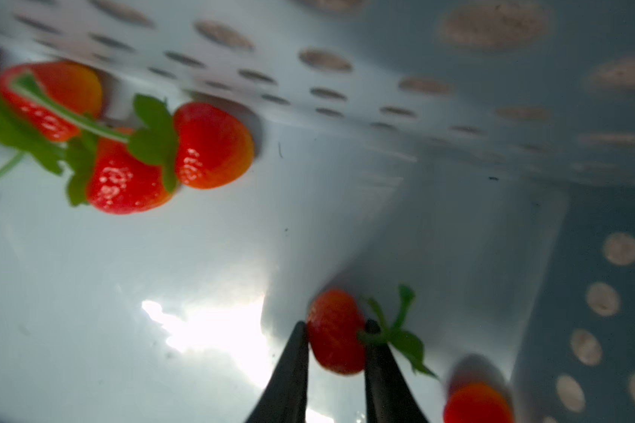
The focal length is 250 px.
The width across the red berry at column 336, row 320 works out to 1.7 centimeters.
In camera coordinates, the strawberry at column 216, row 153 has a depth of 7.4 centimeters.
